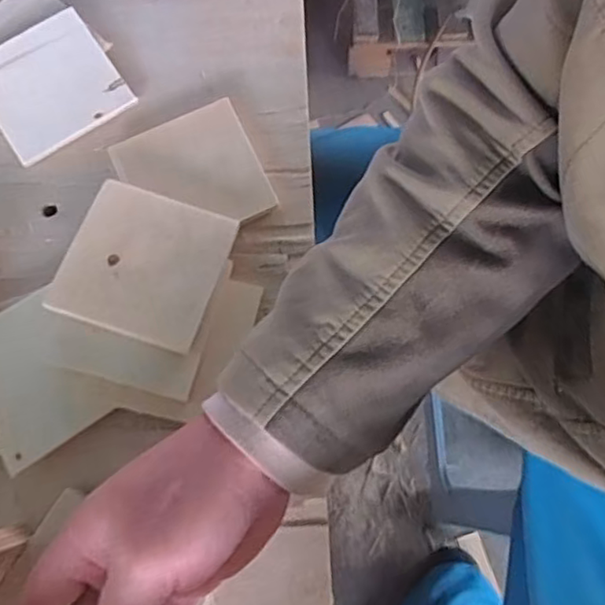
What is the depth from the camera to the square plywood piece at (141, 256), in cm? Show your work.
Edges: (71, 242), (214, 290)
Actual span parallel to the image plane ≈ 9.5 cm
Span in pixels = sqrt((214 - 71)^2 + (290 - 242)^2) = 151 px
Focal length ≈ 610 px
Distance from the camera = focal length * actual span / span in pixels = 610 * 9.5 / 151 = 38.4 cm
